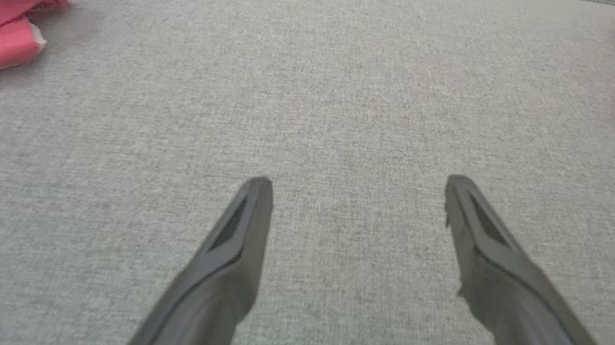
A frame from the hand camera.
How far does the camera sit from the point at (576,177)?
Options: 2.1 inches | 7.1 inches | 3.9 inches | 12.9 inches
7.1 inches
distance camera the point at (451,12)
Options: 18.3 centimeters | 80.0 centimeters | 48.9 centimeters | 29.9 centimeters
29.9 centimeters
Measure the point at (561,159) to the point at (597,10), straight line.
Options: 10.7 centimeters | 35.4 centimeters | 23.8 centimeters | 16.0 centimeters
23.8 centimeters
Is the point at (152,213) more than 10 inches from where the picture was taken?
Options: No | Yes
No
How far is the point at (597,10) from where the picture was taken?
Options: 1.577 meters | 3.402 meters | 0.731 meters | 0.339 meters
0.339 meters
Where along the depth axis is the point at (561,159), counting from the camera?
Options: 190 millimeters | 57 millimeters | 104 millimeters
190 millimeters
